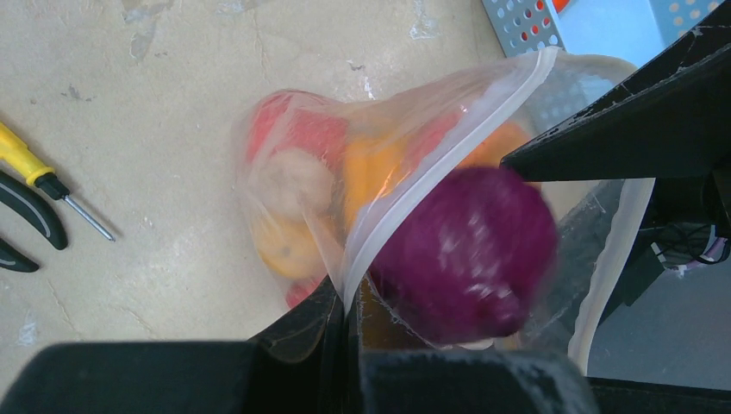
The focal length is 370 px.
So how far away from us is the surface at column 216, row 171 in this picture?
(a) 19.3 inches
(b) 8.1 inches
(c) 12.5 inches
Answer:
c
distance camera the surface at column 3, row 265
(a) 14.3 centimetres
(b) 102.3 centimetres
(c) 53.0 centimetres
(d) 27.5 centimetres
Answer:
d
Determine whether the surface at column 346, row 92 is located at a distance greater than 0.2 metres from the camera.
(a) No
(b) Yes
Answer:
b
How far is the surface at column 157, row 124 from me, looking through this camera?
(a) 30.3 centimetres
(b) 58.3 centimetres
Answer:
a
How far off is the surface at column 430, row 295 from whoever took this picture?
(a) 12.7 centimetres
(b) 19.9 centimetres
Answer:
a
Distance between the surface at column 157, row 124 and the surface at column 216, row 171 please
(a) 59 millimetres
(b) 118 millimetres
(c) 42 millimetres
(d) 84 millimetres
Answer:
a
